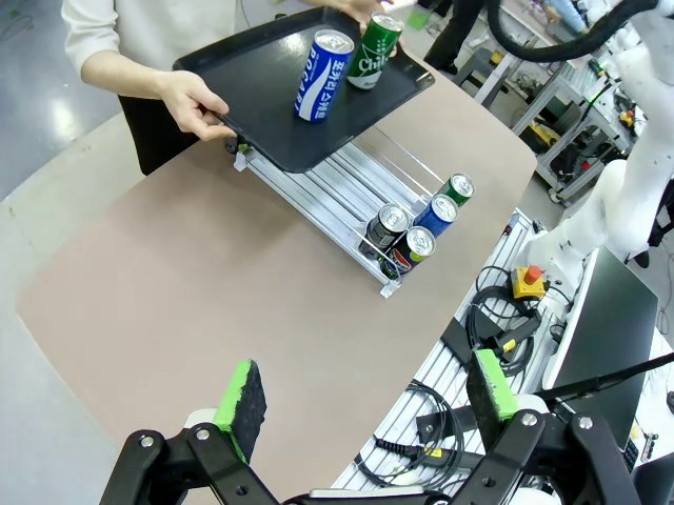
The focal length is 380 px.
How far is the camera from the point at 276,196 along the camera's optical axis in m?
0.697

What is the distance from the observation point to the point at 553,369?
81.9 centimetres

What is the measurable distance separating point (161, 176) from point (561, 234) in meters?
0.948

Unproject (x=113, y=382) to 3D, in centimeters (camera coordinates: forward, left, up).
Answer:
(49.1, 33.9, -19.2)

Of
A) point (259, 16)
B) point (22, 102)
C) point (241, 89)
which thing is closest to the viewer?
point (241, 89)

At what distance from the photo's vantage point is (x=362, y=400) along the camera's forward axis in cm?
58.7

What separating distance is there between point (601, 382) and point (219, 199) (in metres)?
0.795

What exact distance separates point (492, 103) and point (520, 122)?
55.2 centimetres

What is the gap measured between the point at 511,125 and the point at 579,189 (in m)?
0.706

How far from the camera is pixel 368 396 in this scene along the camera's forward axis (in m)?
0.592

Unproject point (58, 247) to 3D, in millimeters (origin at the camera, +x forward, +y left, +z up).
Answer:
(1335, 1191, 37)

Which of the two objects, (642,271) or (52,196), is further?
(642,271)

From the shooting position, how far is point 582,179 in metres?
2.077

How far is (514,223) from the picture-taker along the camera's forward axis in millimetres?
1044

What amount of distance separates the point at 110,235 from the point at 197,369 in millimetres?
278

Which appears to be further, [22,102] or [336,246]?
[22,102]

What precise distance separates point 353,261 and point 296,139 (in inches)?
9.51

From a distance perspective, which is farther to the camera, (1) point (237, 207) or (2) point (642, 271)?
(2) point (642, 271)

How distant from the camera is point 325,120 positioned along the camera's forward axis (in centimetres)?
59.6

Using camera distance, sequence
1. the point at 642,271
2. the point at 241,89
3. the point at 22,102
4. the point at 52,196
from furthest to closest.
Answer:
the point at 642,271
the point at 22,102
the point at 52,196
the point at 241,89

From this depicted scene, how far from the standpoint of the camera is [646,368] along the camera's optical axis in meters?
0.494

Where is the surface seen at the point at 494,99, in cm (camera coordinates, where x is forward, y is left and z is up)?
(260.9, -122.5, 121.5)

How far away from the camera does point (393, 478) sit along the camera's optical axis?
0.663 metres
